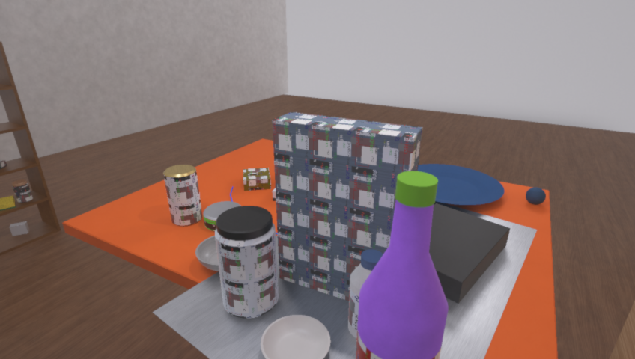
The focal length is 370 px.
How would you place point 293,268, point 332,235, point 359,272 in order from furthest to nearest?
point 293,268 > point 332,235 > point 359,272

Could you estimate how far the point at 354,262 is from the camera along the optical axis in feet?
1.814

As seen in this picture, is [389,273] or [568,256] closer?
[389,273]

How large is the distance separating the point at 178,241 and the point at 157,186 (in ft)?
1.013

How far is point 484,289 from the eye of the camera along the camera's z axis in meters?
0.614

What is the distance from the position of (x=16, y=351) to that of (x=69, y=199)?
1.355m

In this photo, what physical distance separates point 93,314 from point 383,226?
4.846 feet

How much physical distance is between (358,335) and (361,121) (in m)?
0.290

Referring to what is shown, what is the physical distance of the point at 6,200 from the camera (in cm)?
189.5

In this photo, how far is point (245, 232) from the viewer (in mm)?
491

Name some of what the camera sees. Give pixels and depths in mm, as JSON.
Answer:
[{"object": "ball", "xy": [535, 196], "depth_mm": 878}, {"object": "box", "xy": [257, 179], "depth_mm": 963}, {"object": "plate", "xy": [463, 185], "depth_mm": 996}, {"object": "can", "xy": [183, 194], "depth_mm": 766}]

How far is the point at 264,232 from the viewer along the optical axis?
1.666 feet

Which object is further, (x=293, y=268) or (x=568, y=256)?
(x=568, y=256)

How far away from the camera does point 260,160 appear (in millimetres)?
1180

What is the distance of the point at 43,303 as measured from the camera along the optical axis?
1545 millimetres

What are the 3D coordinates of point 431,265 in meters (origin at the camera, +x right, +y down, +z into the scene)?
(0.093, 0.070, 0.298)

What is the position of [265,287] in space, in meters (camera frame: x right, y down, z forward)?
(-0.076, 0.158, 0.536)

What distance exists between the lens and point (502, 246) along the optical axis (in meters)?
0.710
